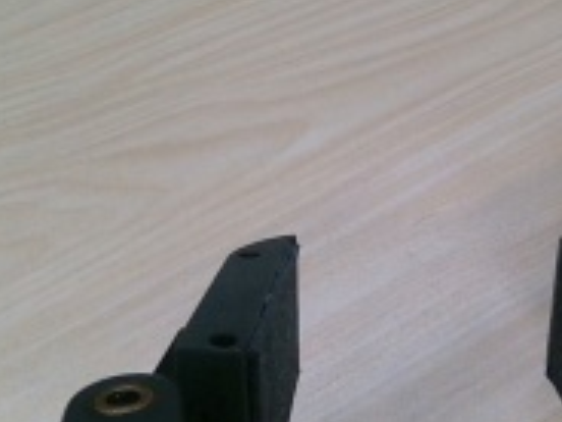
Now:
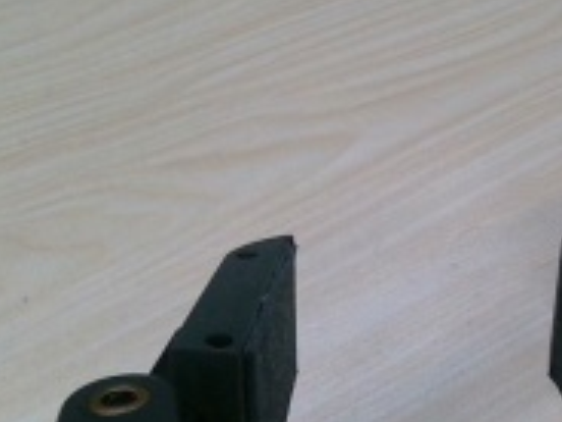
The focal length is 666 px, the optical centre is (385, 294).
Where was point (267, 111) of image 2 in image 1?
[219, 98]
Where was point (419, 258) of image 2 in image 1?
[375, 247]
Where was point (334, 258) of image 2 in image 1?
hidden
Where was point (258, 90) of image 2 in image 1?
[209, 76]
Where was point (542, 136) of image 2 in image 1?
[502, 118]
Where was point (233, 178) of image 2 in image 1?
[183, 168]
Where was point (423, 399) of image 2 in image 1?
[376, 392]
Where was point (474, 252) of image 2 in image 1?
[432, 239]
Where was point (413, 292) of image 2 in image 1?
[368, 281]
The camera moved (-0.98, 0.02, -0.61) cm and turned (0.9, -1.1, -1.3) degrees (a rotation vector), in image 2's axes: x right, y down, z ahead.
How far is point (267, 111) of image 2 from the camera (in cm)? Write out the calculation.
Same point in image 1: (219, 98)
Lens distortion: small
Without the rotation = (219, 98) rotated by (-0.9, 1.1, 1.3) degrees = (238, 107)
Parallax in x = 238 - 267 = -29 px
Pixels from centre = 238 - 385 = -147 px
Depth = (focal length · move right - pixels from centre · move ahead) / parallax = (666 · (-0.98) - (-147) · (-0.61)) / (-29) = (-652.68 - 89.67) / (-29) = -742.35 / (-29) = 25.6 cm
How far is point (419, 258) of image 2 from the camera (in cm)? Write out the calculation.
Same point in image 1: (375, 247)
Lens distortion: small
Without the rotation = (375, 247) rotated by (-0.9, 1.1, 1.3) degrees = (389, 257)
Parallax in x = 389 - 419 = -30 px
Pixels from centre = 389 - 385 = 4 px
Depth = (focal length · move right - pixels from centre · move ahead) / parallax = (666 · (-0.98) - 4 · (-0.61)) / (-30) = (-652.68 - (-2.44)) / (-30) = -650.24 / (-30) = 21.7 cm
